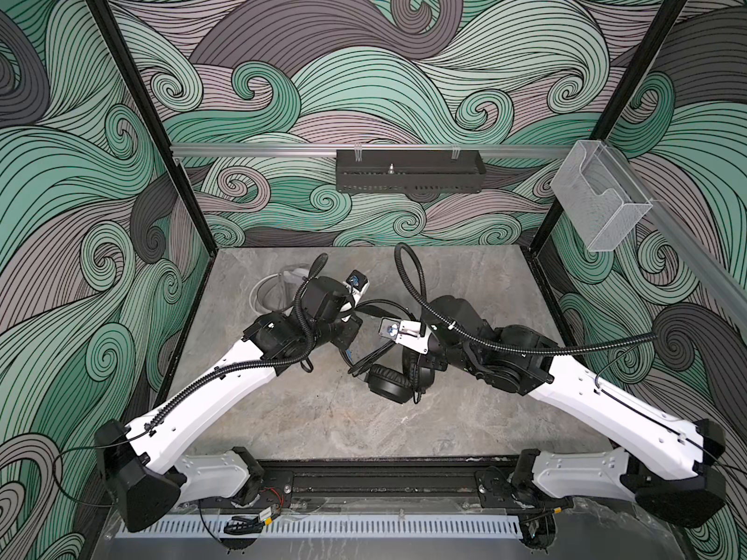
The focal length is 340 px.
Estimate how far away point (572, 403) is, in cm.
42.9
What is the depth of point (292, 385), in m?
0.917
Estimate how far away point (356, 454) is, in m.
0.800
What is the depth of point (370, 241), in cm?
128.9
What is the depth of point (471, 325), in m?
0.476
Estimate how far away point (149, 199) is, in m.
0.920
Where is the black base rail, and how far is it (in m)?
(288, 484), 0.750 m
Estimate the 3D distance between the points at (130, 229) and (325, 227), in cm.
58.8
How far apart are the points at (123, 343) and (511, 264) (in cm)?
120.5
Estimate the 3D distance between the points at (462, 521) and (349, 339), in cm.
46.6
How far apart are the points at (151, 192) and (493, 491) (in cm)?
112.7
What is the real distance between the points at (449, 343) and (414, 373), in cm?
18.6
